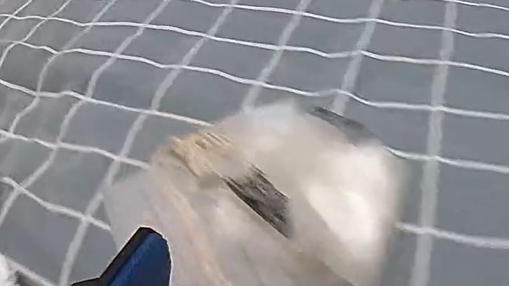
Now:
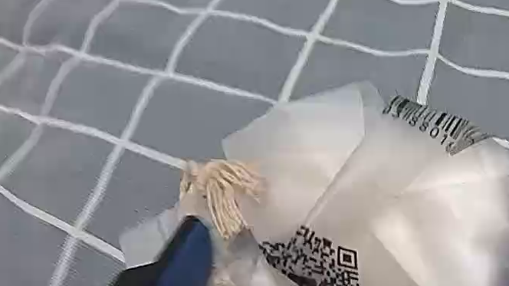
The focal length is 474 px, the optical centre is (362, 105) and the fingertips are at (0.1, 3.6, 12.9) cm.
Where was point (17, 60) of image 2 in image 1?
[33, 102]
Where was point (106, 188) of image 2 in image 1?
[107, 188]
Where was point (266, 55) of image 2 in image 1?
[226, 98]
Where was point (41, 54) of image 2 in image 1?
[54, 98]
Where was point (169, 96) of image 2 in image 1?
[154, 125]
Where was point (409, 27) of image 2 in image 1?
[333, 74]
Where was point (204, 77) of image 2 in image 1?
[180, 113]
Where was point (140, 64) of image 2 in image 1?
[132, 105]
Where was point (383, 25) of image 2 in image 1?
[313, 74]
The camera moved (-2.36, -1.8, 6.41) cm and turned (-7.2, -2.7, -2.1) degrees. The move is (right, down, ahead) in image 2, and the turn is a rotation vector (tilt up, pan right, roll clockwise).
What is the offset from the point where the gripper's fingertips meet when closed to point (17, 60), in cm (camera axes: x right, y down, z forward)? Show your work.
Match in image 1: (33, 102)
Lens distortion: large, but it mostly cancels out here
Corrected for the turn = (33, 102) rotated by (7.2, 2.7, 2.1) degrees = (63, 32)
Shift in x = 63 - 17 = 46 px
Pixels from centre = 63 - 362 = -299 px
Depth = (focal length * move right - pixels from centre * move ahead) / shift = (474 * (-2.36) - (-299) * 6.41) / 46 = (-1118.64 - (-1916.59)) / 46 = 797.95 / 46 = 17.3 cm
Right of the camera: about -15.7 cm
Down from the camera: about -2.1 cm
From the fingertips = (right, down, depth) - fingertips = (-15.7, -2.1, 17.3) - (0.1, 3.6, 12.9) = (-15.8, -5.7, 4.4) cm
Between the fingers? no
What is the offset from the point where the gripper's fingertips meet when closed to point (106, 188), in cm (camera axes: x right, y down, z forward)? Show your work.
Match in image 1: (107, 188)
Lens distortion: large, but it mostly cancels out here
Corrected for the turn = (107, 188) rotated by (7.2, 2.7, 2.1) degrees = (136, 118)
Shift in y = 118 - 188 = -70 px
Pixels from centre = 118 - 105 = 13 px
Depth = (focal length * move down - pixels from centre * move ahead) / shift = (474 * (-1.8) - 13 * 6.41) / (-70) = (-853.2 - 83.33) / (-70) = -936.53 / (-70) = 13.4 cm
Right of the camera: about -8.2 cm
Down from the camera: about 2.6 cm
From the fingertips = (right, down, depth) - fingertips = (-8.2, 2.6, 13.4) - (0.1, 3.6, 12.9) = (-8.3, -1.0, 0.5) cm
Between the fingers? no
